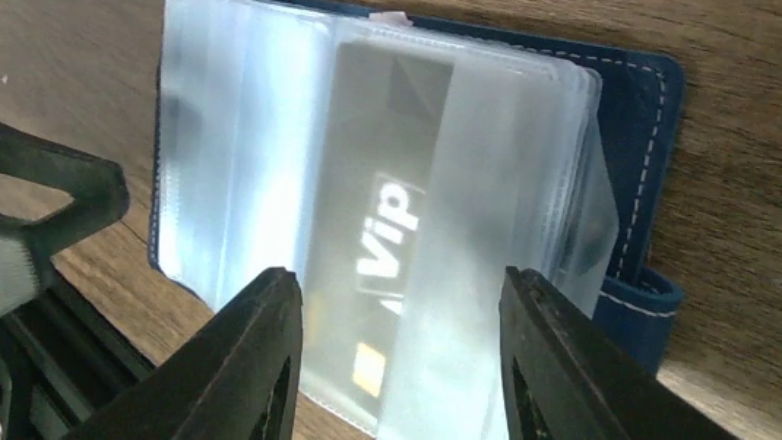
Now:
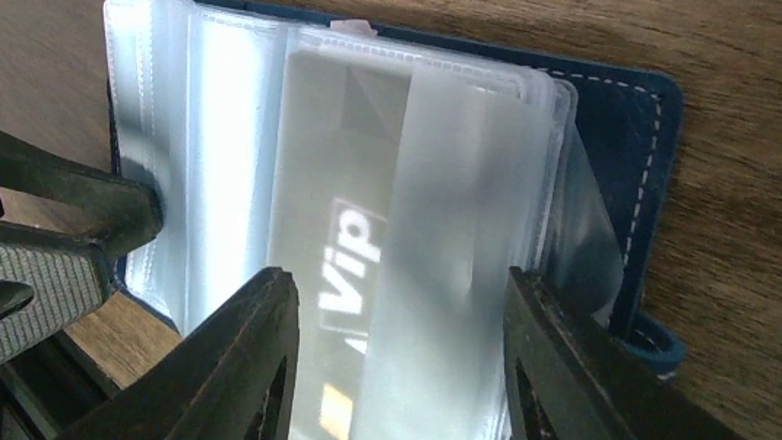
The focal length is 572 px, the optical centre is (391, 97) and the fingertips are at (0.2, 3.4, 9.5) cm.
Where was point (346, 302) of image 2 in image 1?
[383, 267]
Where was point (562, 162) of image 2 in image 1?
[585, 139]
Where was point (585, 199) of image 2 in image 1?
[595, 168]
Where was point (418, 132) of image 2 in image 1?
[458, 113]
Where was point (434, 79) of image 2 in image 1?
[475, 67]
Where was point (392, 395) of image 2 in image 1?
[425, 349]
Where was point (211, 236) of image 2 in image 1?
[253, 208]
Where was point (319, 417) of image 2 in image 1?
[352, 373]
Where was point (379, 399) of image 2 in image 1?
[412, 354]
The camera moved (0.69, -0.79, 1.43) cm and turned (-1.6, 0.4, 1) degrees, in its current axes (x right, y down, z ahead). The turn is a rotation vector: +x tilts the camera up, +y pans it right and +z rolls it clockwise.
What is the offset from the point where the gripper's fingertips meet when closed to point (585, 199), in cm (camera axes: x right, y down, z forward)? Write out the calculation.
Match in image 1: (595, 168)
Lens distortion: small
Corrected for the turn = (595, 168) rotated by (1.6, -0.4, -1) degrees = (591, 148)
Disparity in y = 148 - 199 = -51 px
Pixels from centre = 148 - 97 = 51 px
Depth = (focal length * move down - pixels from centre * move ahead) / disparity = (572 * (-0.79) - 51 * 1.43) / (-51) = (-451.88 - 72.93) / (-51) = -524.81 / (-51) = 10.3 cm
Right of the camera = (x - centre x) * depth / focal length = (585 - 391) * 10.3 / 572 = 3.5 cm
Down from the camera = (y - centre y) * depth / focal length = (199 - 97) * 10.3 / 572 = 1.8 cm
Offset = (right, down, depth) - fingertips = (3.5, 1.8, 10.3) - (0.2, 3.4, 9.5) = (3.3, -1.6, 0.8) cm
Between the fingers? maybe
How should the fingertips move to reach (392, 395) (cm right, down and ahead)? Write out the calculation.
Match in image 1: (425, 349)
Lens distortion: small
Corrected for the turn = (425, 349) rotated by (1.6, -0.4, -1) degrees = (425, 329)
Disparity in y = 329 - 395 = -66 px
Pixels from centre = 329 - 97 = 232 px
Depth = (focal length * move down - pixels from centre * move ahead) / disparity = (572 * (-0.79) - 232 * 1.43) / (-66) = (-451.88 - 331.76) / (-66) = -783.64 / (-66) = 11.9 cm
Right of the camera = (x - centre x) * depth / focal length = (392 - 391) * 11.9 / 572 = 0.0 cm
Down from the camera = (y - centre y) * depth / focal length = (395 - 97) * 11.9 / 572 = 6.2 cm
Offset = (right, down, depth) - fingertips = (0.0, 6.2, 11.9) - (0.2, 3.4, 9.5) = (-0.2, 2.8, 2.4) cm
Between the fingers? no
